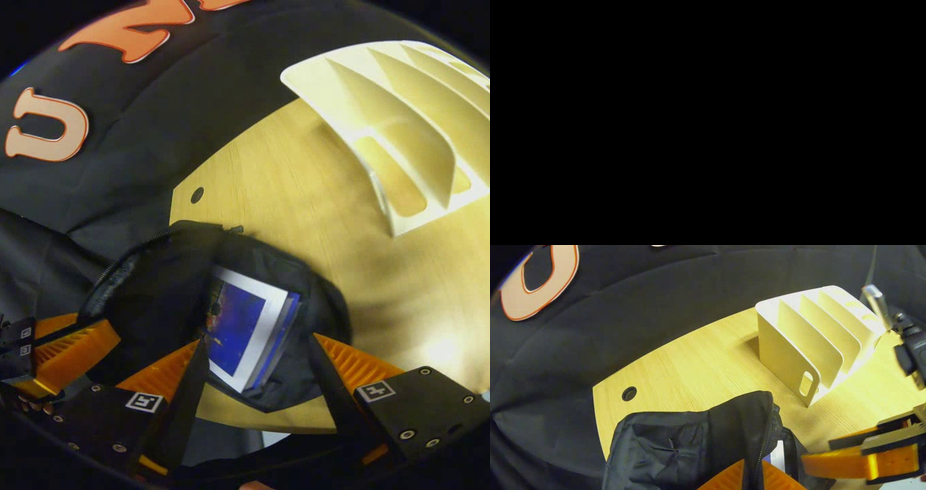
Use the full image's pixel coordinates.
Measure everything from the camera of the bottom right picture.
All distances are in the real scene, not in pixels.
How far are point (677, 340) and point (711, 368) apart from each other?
0.739 ft

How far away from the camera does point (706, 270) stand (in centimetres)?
51.8

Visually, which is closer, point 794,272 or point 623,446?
point 623,446

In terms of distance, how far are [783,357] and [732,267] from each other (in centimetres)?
40.2

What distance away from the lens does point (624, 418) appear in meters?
0.40

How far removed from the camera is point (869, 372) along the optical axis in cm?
41.3

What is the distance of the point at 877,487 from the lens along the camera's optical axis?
18.6 centimetres

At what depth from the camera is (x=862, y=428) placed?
0.31 meters

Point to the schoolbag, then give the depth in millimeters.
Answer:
(679, 452), 324 millimeters

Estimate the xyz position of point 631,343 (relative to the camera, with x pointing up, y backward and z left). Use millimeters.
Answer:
(98, -601, 265)

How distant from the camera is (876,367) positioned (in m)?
0.42

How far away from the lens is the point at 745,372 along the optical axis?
51.7cm

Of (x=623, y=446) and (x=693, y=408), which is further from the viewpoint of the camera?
(x=693, y=408)

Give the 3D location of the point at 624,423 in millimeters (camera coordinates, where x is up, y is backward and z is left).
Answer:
(-140, -397, 206)

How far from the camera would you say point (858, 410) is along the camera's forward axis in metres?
0.34

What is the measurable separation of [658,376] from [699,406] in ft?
0.65

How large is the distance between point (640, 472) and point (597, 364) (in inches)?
17.58

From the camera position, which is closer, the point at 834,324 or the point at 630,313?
the point at 834,324
